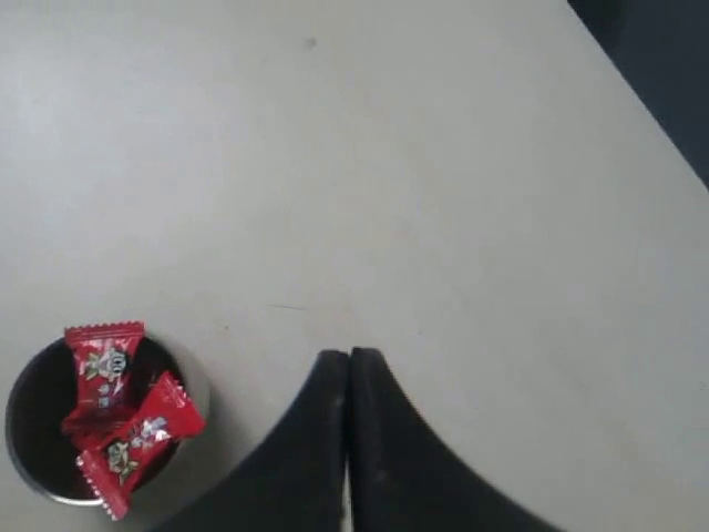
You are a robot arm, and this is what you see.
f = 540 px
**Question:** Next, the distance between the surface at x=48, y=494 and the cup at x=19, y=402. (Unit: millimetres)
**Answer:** About 36 millimetres

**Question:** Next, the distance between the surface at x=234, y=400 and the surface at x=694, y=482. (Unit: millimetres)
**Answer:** About 265 millimetres

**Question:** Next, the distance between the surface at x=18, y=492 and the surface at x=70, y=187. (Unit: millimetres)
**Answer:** About 157 millimetres

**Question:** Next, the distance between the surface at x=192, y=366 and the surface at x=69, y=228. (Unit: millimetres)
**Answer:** About 124 millimetres

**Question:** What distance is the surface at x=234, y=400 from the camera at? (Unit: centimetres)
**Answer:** About 29.0 centimetres

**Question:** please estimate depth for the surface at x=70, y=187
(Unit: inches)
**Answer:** About 12.2 inches

